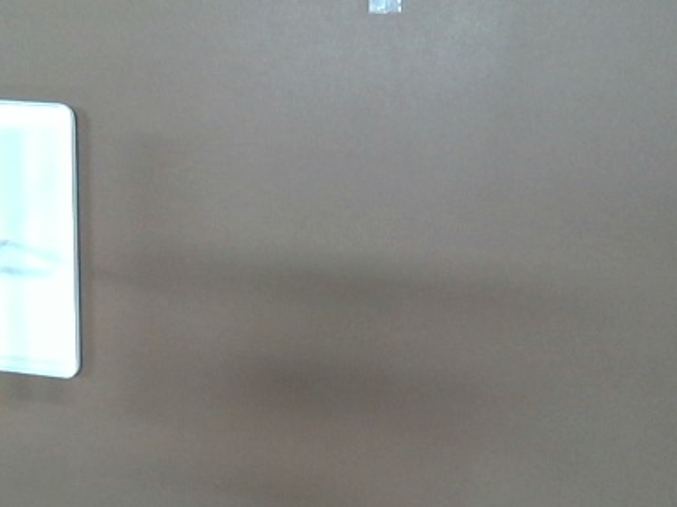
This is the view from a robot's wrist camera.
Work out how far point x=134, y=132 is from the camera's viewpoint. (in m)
0.54
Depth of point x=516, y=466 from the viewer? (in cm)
58
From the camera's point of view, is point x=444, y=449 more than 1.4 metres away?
no
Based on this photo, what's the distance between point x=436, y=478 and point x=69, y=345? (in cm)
35
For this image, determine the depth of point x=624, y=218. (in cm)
53
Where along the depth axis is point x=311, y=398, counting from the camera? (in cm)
58
